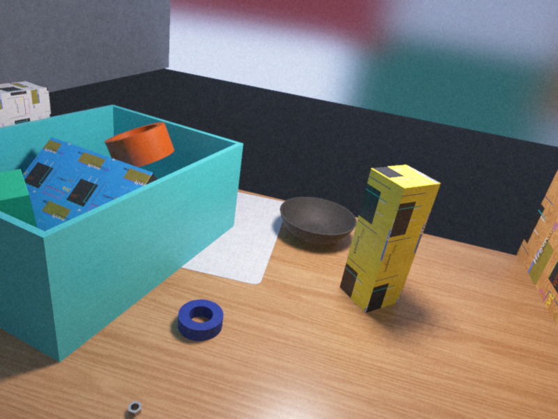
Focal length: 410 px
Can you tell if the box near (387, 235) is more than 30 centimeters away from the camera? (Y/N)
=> Y
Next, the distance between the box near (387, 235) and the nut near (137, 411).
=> 37.7 centimeters
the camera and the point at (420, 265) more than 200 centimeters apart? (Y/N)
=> N
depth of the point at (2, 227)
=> 42.7 centimeters
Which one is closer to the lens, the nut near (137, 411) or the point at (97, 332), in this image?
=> the nut near (137, 411)
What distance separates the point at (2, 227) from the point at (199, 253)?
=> 33.0 centimeters
